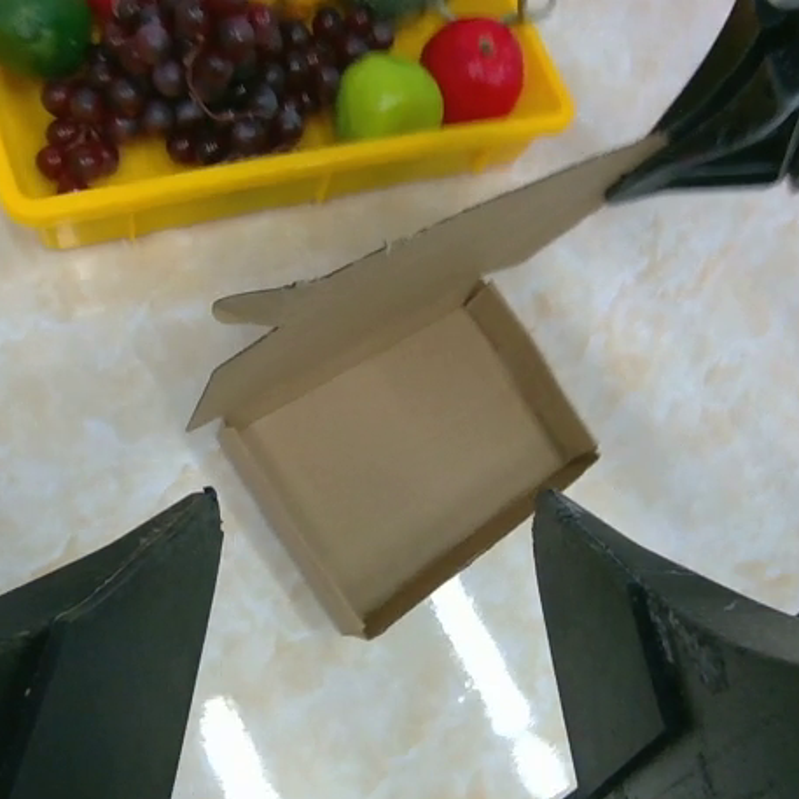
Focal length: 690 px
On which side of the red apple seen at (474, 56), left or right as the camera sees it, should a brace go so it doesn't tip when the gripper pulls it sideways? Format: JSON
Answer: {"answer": "left"}
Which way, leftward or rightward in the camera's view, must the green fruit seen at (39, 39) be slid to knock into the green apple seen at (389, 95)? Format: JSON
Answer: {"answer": "rightward"}
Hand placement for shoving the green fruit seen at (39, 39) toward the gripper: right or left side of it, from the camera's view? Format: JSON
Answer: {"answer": "left"}
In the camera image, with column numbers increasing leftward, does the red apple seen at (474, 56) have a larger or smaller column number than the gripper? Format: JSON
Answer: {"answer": "smaller"}
